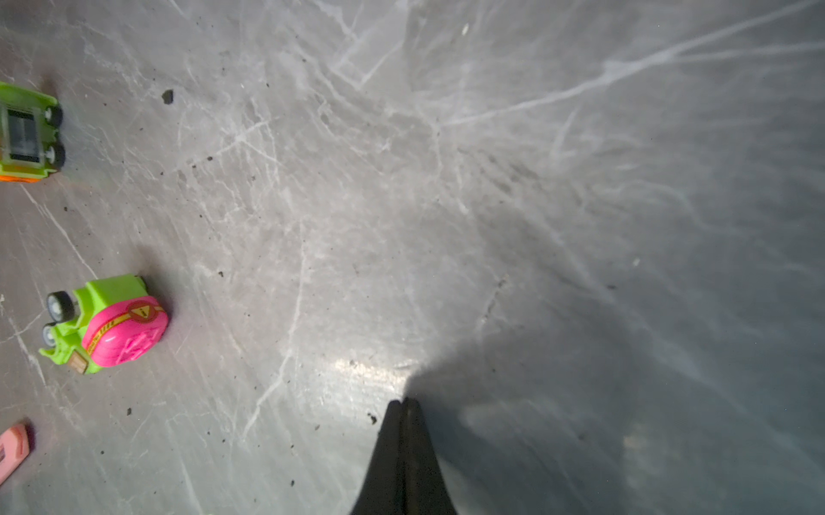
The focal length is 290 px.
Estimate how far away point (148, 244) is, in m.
0.150
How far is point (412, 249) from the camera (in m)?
0.096
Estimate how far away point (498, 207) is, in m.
0.085
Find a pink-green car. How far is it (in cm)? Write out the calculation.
Location: (104, 329)
Opposite edges: (87, 282), (113, 365)
Size in the image = sqrt((113 - 87)^2 + (365 - 282)^2) = 87 px
Physical size: about 3.7 cm
Distance from the camera = focal length * physical size / size in the image = 290 * 3.7 / 87 = 12.3 cm
